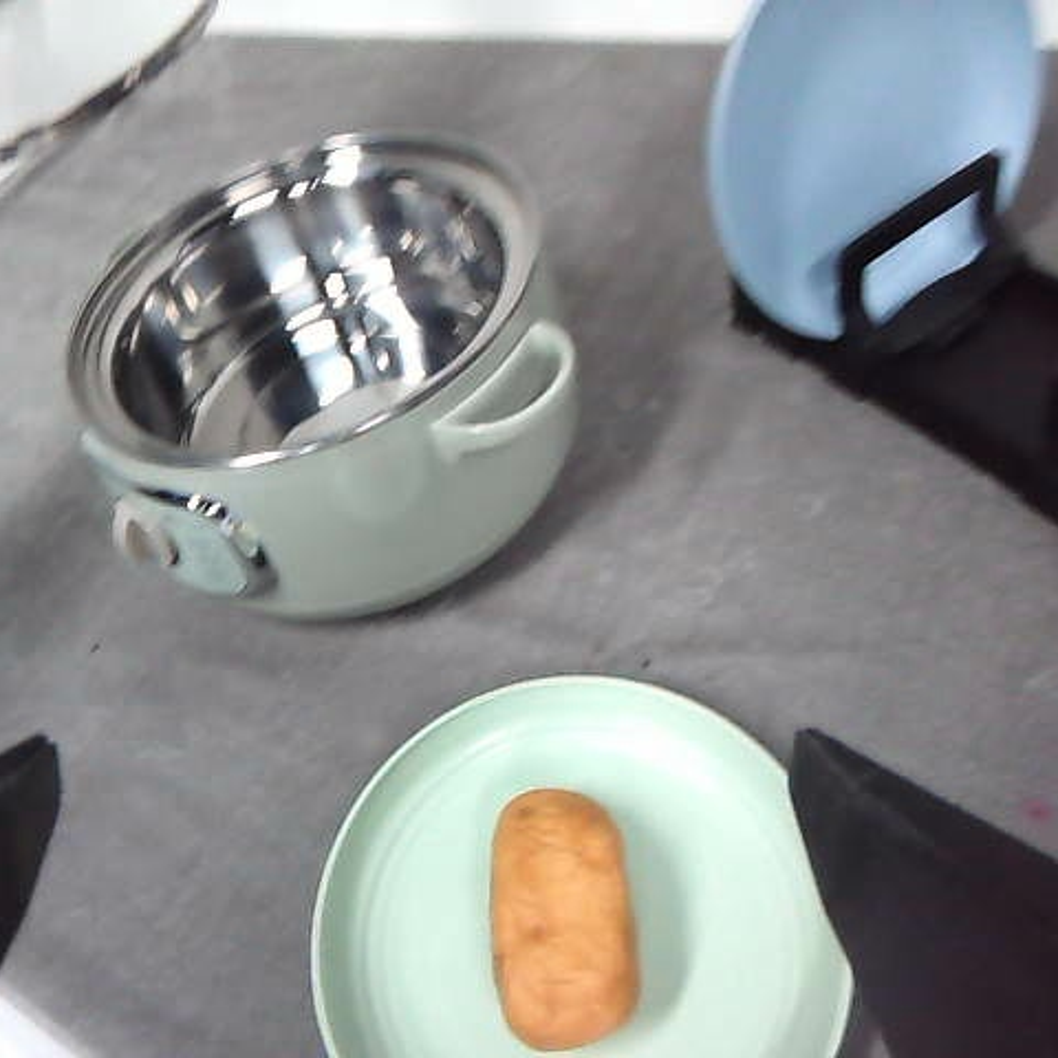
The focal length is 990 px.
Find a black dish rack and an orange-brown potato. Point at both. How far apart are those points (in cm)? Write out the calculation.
Black dish rack: pixel (1001, 375), depth: about 49.9 cm
Orange-brown potato: pixel (565, 913), depth: about 35.0 cm
Offset in the image plane: about 31.8 cm
Depth offset = 49.9 - 35.0 = 14.9 cm
Straight-line distance = sqrt(offset in the image plane^2 + depth offset^2) = sqrt(31.8^2 + 14.9^2) = 35.1 cm
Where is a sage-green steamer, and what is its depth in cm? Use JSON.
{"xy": [342, 355], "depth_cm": 59.4}
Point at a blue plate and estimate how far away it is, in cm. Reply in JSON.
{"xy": [869, 133], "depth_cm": 51.3}
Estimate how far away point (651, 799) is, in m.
0.41
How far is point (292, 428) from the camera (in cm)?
58.1
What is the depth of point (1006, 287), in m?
0.53
